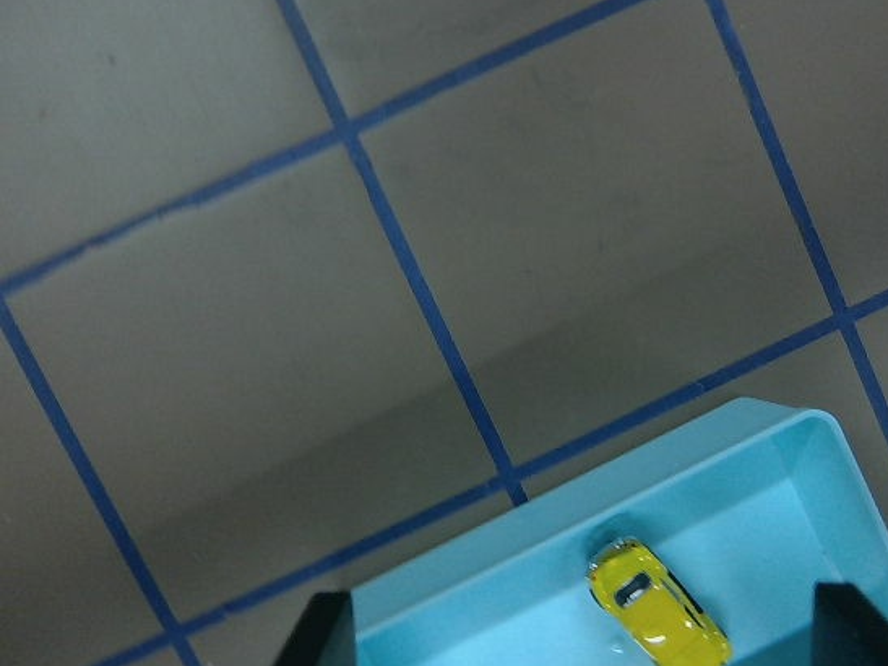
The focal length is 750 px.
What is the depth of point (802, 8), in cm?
46.4
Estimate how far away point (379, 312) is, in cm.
47.2
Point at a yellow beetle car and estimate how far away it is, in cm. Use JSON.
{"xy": [637, 590], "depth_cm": 45.4}
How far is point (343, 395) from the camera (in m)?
0.48
